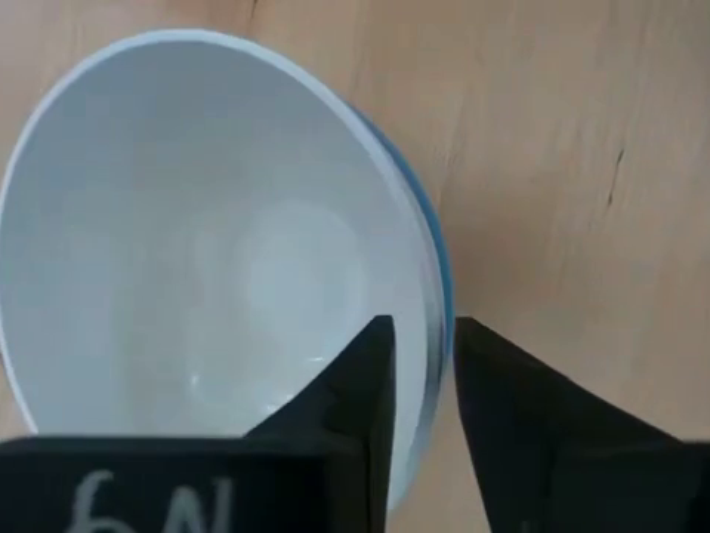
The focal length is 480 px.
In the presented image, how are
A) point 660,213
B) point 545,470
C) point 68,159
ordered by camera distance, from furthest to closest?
point 660,213, point 68,159, point 545,470

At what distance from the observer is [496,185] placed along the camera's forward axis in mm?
199

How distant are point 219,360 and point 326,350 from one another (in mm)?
42

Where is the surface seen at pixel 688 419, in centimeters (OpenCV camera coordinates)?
(13.8, 6.3, 19.2)

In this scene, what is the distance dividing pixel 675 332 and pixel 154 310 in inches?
8.08

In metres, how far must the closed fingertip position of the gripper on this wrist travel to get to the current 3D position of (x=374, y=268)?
0.072

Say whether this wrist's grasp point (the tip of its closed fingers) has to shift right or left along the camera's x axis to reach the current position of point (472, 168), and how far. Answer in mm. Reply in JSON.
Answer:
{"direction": "right", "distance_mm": 36}

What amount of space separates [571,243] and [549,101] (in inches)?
2.32

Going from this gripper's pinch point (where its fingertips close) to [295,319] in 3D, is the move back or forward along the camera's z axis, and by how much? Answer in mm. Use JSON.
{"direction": "forward", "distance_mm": 83}

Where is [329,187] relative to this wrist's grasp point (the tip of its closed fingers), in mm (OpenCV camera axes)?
(-23, -47, 66)

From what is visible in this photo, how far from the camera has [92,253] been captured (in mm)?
160

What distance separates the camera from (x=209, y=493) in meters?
0.034

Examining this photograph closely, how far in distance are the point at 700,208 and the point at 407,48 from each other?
135 mm

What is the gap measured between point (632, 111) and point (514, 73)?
0.161 ft

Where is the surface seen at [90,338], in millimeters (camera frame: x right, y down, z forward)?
(-89, 24, 163)

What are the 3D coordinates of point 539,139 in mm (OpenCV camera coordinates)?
(76, -52, 194)

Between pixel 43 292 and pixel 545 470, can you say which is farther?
pixel 43 292

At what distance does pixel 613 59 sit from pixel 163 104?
0.553ft

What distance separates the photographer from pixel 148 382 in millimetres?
173

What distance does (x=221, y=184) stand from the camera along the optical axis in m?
0.172

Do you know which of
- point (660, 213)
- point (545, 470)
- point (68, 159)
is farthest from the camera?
point (660, 213)

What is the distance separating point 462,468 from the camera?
8.39 inches

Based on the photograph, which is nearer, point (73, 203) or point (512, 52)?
point (73, 203)

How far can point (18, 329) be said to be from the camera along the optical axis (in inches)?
5.76

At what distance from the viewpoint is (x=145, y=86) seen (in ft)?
0.432

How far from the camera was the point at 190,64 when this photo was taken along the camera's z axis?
12.6 centimetres

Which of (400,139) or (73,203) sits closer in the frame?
(73,203)
